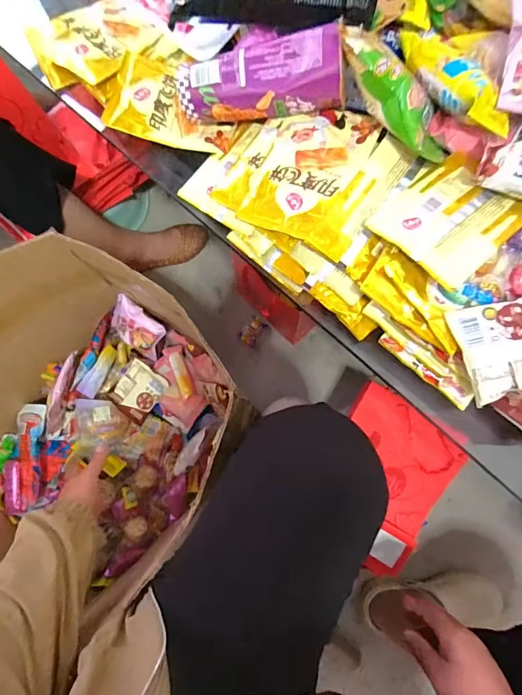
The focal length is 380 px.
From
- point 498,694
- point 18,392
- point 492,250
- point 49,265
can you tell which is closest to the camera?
point 492,250

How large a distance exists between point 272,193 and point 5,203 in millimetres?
571

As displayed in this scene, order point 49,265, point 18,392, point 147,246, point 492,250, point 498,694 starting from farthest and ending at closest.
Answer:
point 147,246, point 18,392, point 49,265, point 498,694, point 492,250

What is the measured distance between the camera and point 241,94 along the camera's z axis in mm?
397

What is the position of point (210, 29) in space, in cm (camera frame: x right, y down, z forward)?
(-6.2, -39.2, 46.7)

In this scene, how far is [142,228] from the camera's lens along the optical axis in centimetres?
96.2

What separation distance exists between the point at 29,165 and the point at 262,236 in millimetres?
578

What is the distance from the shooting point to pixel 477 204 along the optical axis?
35.8 cm

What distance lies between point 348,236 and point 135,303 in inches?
17.66

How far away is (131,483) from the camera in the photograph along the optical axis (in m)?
0.712

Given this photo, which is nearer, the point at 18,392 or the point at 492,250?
the point at 492,250

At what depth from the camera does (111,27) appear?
46.8cm

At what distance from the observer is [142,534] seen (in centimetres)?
70.8

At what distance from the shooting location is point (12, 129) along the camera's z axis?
649 millimetres

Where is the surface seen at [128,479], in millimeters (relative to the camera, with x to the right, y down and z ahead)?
(-248, 248, 711)

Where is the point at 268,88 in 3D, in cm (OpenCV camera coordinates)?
(0.7, -26.4, 38.7)

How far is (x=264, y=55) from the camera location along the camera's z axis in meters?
0.378

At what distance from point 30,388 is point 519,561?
3.368 ft

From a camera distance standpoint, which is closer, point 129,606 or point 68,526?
point 129,606

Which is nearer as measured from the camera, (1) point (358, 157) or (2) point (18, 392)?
(1) point (358, 157)

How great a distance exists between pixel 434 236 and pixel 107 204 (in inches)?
29.00

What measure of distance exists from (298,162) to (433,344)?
0.755 ft

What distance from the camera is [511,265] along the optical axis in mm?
367
